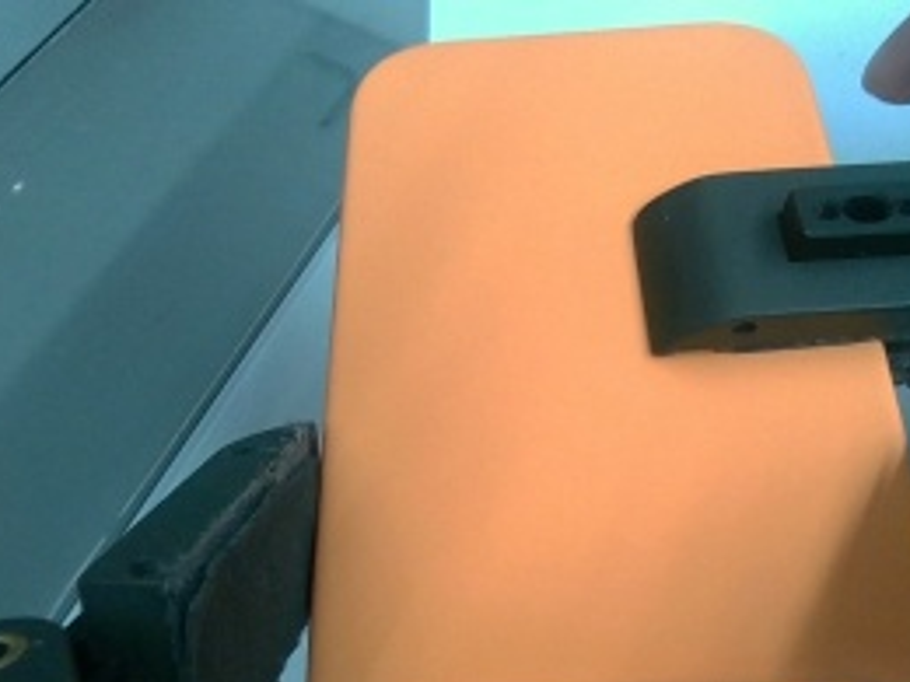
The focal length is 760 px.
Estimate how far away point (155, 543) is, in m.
0.065
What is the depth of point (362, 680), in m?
0.076
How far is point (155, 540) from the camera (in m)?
0.065
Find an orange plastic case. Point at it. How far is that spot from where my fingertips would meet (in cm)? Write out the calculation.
Where the fingertips would meet: at (614, 470), depth ≈ 11.4 cm
Orange plastic case: at (628, 585), depth ≈ 7.9 cm
Ahead = object depth − fingertip depth = 7.9 − 11.4 = -3.5 cm
Right of the fingertips ≈ -0.1 cm
Down from the fingertips ≈ 1.0 cm
Total distance = √(ahead² + right² + down²) = √((-3.5)² + (-0.1)² + 1.0²) = 3.6 cm
